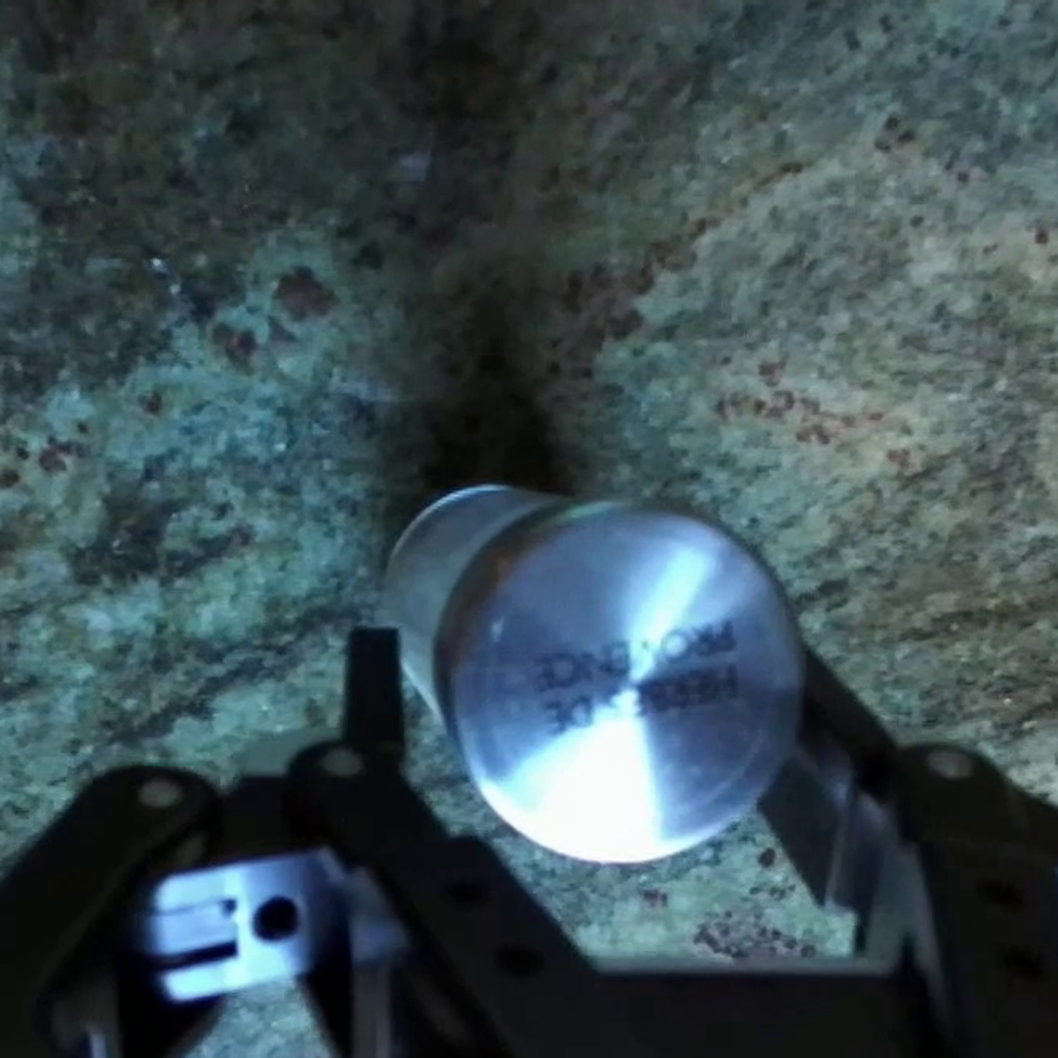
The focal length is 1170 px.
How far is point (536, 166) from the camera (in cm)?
22.1
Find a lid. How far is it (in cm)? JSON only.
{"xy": [618, 688], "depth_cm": 13.8}
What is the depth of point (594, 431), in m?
0.227
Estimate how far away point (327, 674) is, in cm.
22.8
